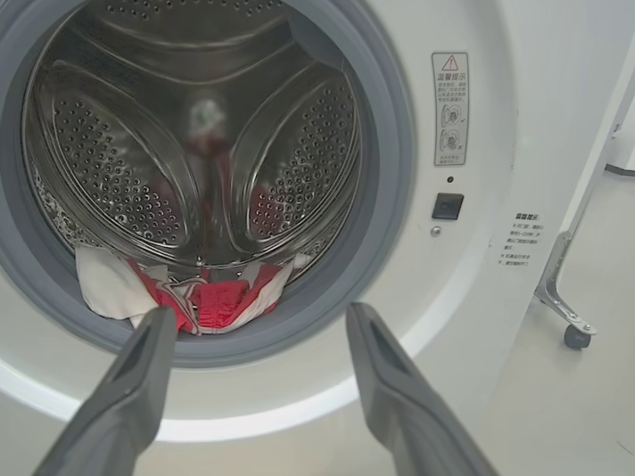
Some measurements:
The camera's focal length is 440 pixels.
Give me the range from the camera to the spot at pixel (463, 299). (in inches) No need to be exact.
roughly 15 inches

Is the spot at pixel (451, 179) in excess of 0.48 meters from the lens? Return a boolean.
false

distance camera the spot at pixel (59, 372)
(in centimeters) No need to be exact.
roughly 35 centimeters

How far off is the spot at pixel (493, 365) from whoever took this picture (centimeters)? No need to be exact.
roughly 42 centimeters

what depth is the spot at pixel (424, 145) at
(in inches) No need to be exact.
roughly 13 inches

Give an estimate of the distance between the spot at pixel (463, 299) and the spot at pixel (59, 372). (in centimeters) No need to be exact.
roughly 36 centimeters

